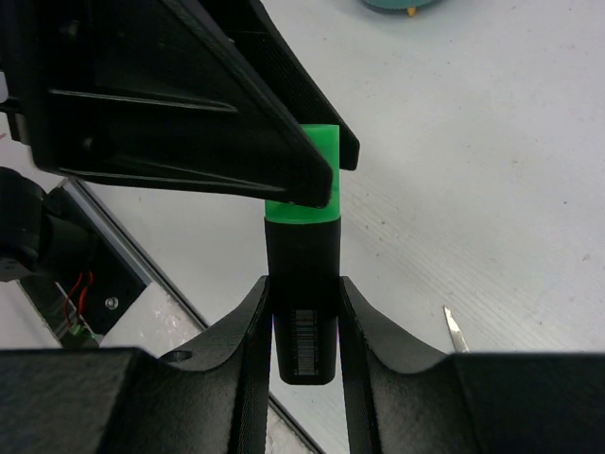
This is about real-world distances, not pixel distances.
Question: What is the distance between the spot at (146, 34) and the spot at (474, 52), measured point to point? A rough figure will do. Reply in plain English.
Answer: ~39 centimeters

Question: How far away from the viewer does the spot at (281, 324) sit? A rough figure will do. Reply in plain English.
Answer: About 14 centimeters from the camera.

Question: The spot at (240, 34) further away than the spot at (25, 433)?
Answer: Yes.

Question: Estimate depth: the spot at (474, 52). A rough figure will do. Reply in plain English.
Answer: Roughly 39 centimeters.

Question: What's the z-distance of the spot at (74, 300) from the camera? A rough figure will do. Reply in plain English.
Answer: It's roughly 40 centimeters from the lens.

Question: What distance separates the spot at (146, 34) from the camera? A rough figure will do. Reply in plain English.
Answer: Roughly 9 centimeters from the viewpoint.

